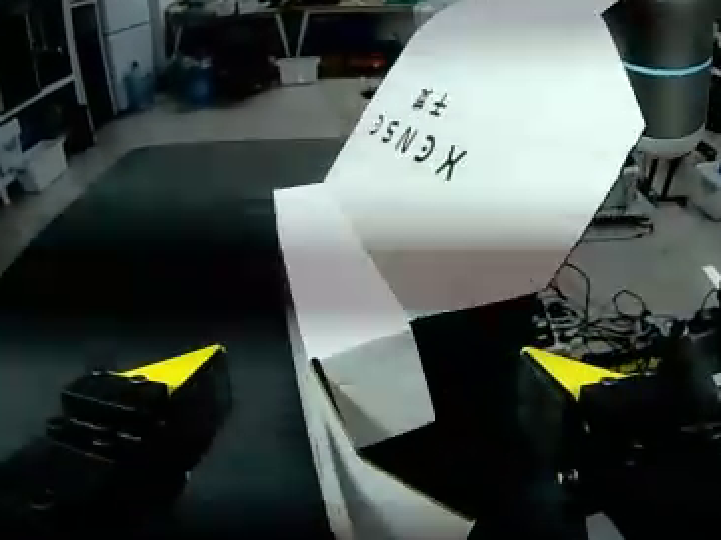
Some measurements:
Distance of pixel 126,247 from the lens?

I'd estimate 49.7 cm.

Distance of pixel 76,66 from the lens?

I'd estimate 264.7 cm.

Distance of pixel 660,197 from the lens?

I'd estimate 191.8 cm.

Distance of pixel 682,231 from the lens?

I'd estimate 173.2 cm.

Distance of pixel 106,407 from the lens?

I'd estimate 7.0 cm.

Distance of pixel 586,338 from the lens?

I'd estimate 127.2 cm.

